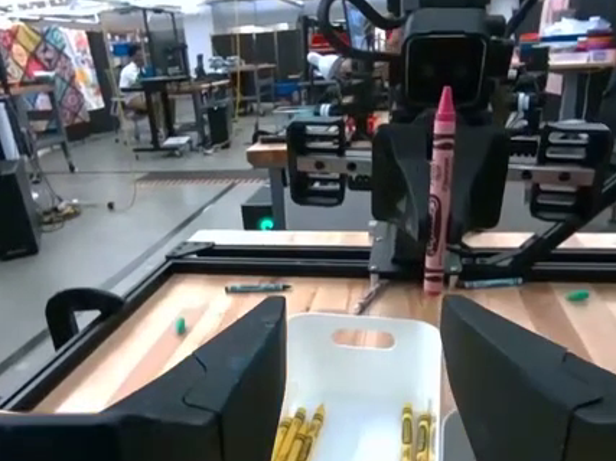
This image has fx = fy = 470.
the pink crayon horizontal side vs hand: right
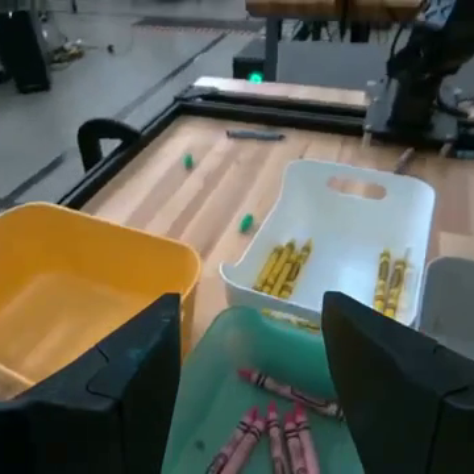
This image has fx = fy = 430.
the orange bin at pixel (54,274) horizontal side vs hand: left
